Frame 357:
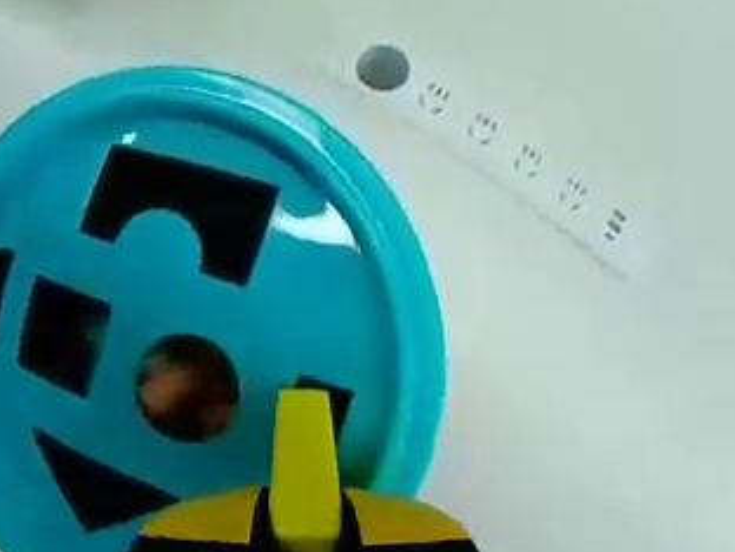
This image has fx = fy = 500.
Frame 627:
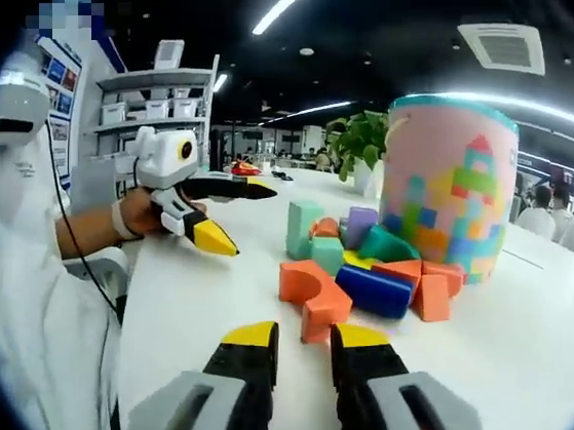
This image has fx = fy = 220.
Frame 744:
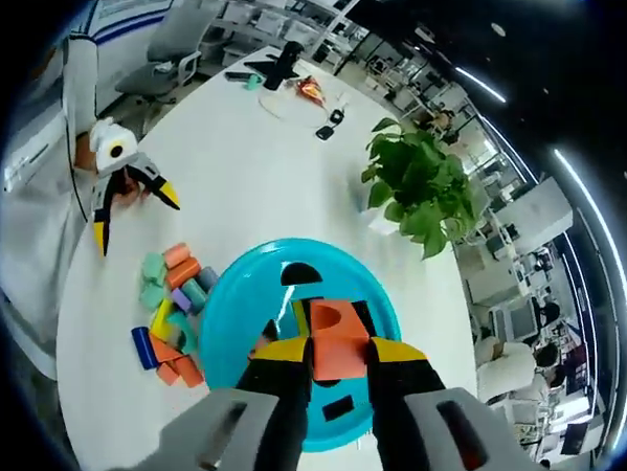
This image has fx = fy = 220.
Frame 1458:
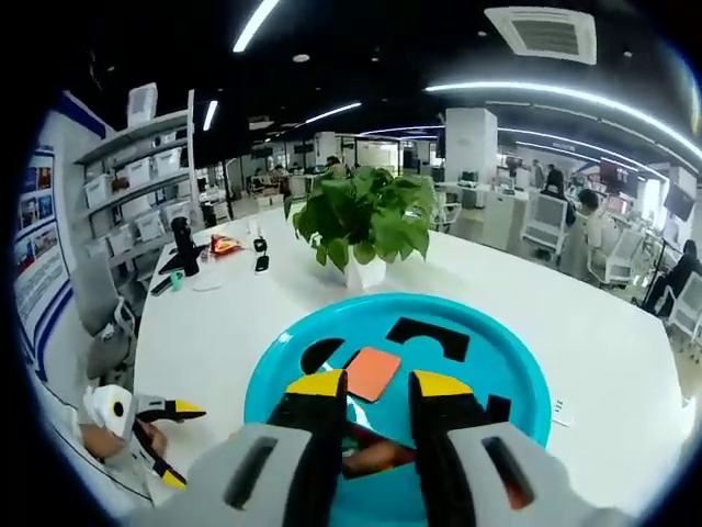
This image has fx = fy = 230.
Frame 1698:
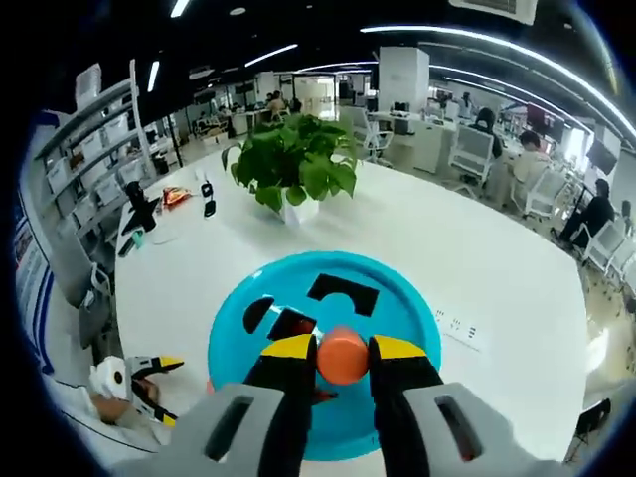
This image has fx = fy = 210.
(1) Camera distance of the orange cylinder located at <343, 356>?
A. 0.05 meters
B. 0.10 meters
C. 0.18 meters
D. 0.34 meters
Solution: B.
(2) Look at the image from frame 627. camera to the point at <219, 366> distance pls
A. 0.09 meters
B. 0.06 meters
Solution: B.
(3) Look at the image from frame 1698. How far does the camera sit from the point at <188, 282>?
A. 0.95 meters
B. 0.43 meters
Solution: B.
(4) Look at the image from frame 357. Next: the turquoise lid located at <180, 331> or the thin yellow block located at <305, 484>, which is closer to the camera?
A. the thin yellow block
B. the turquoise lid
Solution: A.
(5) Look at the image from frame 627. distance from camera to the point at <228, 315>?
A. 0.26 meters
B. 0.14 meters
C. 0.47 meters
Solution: B.
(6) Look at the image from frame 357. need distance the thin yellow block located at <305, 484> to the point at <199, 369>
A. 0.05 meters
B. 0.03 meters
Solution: A.
